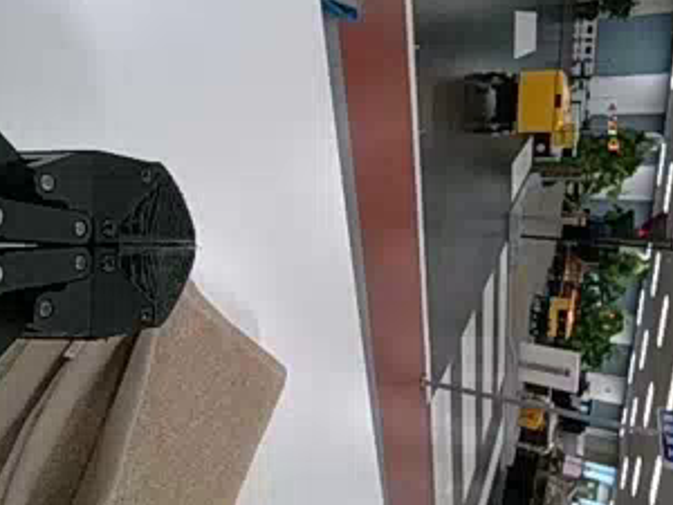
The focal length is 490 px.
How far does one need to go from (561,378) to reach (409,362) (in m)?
4.784

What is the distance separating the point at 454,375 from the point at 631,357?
857.5 cm

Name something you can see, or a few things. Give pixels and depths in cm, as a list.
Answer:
- towel (207, 393): 33.4 cm

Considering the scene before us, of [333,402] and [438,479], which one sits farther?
[438,479]

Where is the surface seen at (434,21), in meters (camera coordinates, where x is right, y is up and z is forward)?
(0.671, 1.586, 3.267)

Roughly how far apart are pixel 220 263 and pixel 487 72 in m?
4.705

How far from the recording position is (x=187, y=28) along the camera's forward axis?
333 mm

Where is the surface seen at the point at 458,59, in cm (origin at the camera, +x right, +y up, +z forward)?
(98.9, 155.8, 384.7)

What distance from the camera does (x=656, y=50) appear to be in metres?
11.923

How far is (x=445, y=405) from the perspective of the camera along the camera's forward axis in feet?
13.881

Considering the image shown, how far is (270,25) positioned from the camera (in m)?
0.406

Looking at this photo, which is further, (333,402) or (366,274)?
(366,274)

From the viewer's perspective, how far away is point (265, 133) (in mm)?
417

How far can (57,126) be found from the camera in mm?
265

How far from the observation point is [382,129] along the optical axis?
2.701 m

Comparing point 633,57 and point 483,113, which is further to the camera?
point 633,57

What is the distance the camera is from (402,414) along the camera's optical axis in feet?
11.145

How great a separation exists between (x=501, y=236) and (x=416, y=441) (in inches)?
125.86
